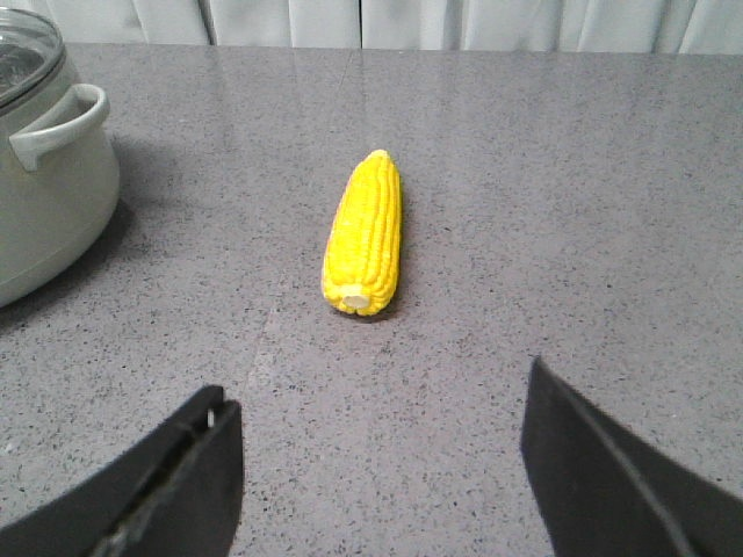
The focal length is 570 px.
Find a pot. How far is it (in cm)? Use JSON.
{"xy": [58, 159], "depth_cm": 37.3}
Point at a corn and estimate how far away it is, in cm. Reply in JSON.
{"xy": [362, 254], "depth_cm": 37.3}
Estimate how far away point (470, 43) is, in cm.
71.8
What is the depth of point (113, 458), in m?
0.319
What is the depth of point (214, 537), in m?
0.099
